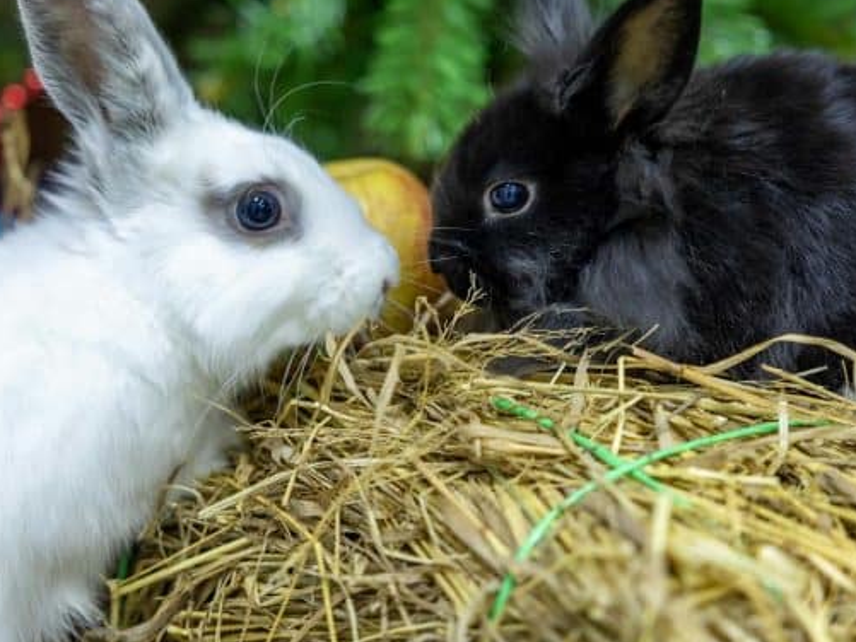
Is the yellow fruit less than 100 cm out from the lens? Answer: Yes.
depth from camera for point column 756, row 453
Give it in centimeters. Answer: About 49.9 cm.
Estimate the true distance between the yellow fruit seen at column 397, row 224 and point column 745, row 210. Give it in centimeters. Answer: About 12.7 cm.
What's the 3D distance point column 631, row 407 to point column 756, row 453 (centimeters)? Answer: About 4.4 cm.
